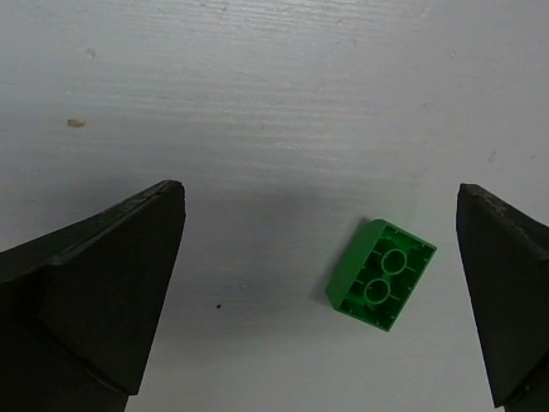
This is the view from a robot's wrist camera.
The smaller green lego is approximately 4 centimetres in width.
